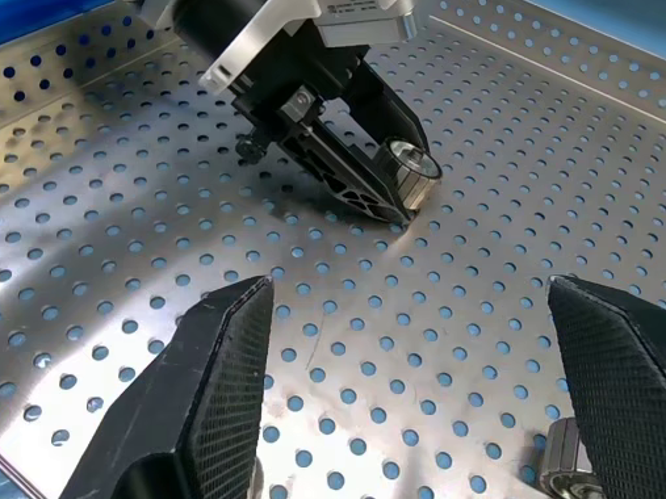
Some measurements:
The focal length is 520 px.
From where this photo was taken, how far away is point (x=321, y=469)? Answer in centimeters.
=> 19.1 centimeters, roughly.
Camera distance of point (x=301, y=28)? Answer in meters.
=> The depth is 0.206 meters.
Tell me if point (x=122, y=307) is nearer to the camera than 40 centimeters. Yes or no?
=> Yes
